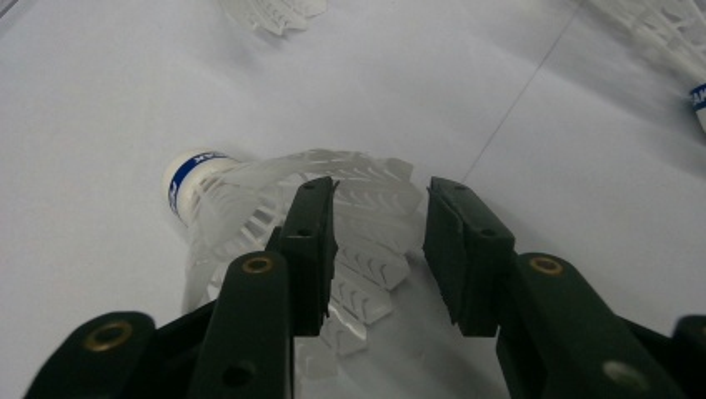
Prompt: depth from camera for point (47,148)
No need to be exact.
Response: 6 in

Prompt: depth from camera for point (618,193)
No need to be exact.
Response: 4 in

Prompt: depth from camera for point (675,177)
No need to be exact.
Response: 4 in

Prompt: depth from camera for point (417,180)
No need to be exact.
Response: 4 in

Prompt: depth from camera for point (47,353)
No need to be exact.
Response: 5 in

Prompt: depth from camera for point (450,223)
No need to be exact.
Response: 3 in

